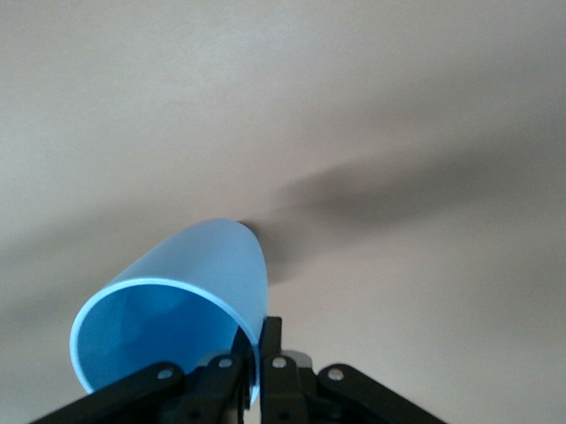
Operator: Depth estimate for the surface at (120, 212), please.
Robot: Looks like 16.0 inches.
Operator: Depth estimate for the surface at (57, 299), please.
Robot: Looks like 18.9 inches.
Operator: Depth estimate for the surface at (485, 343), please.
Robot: Looks like 16.2 inches.
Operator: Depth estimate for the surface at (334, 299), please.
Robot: Looks like 16.3 inches.
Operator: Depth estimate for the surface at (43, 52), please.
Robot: Looks like 13.5 inches.
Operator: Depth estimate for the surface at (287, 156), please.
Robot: Looks like 13.8 inches.
